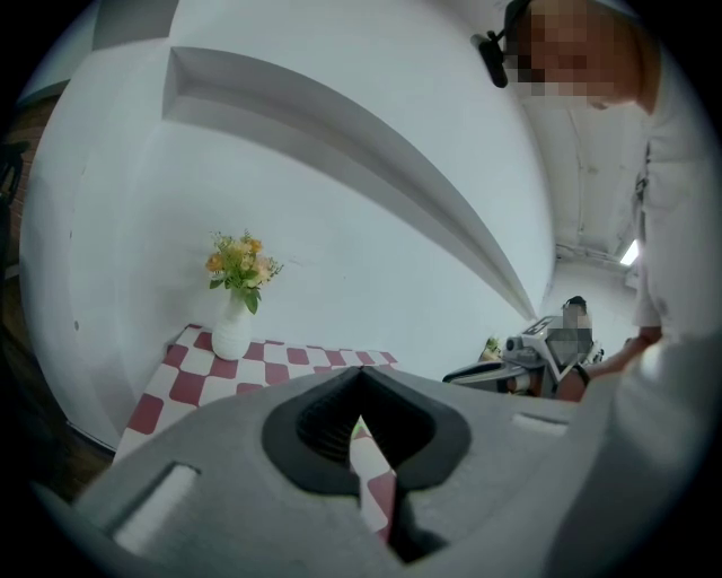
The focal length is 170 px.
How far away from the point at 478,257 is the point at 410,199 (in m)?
0.685

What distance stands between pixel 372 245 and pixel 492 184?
2.239 ft

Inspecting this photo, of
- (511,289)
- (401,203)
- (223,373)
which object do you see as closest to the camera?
(223,373)

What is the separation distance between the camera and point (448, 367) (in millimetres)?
1204

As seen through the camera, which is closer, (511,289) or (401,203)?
(401,203)

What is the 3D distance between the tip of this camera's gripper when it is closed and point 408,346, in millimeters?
838

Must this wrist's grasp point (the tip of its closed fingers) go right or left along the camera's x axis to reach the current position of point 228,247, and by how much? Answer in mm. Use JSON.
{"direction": "left", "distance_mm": 272}

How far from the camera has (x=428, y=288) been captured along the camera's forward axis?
805 mm

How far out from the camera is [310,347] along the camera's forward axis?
600 mm

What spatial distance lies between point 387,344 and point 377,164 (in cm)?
76.2

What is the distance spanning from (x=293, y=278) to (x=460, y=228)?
33.17 inches

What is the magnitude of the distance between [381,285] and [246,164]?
60.7 centimetres

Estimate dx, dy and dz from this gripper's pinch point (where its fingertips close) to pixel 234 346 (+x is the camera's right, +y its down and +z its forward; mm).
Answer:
(-322, 92, 243)

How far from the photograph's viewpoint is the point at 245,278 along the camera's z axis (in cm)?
31.2

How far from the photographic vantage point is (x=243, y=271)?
11.87 inches

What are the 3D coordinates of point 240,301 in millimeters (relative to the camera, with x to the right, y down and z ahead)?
(-281, 35, 352)

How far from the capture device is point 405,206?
2.042 feet

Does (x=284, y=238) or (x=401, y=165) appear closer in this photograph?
(x=284, y=238)

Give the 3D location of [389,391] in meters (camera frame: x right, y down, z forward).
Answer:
(0.013, 0.047, 0.069)

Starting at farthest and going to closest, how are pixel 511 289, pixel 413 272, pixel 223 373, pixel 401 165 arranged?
pixel 511 289, pixel 413 272, pixel 401 165, pixel 223 373

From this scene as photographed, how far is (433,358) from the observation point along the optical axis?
1.038 m

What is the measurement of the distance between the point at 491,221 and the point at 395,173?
1.725ft

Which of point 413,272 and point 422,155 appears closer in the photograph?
point 422,155

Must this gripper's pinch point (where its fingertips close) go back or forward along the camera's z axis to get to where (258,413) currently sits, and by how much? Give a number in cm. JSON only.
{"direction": "back", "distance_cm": 6.2}

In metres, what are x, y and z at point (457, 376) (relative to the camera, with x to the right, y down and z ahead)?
(0.140, 0.129, 0.211)

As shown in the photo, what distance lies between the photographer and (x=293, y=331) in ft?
1.837

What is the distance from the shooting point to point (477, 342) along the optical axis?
136.6 cm
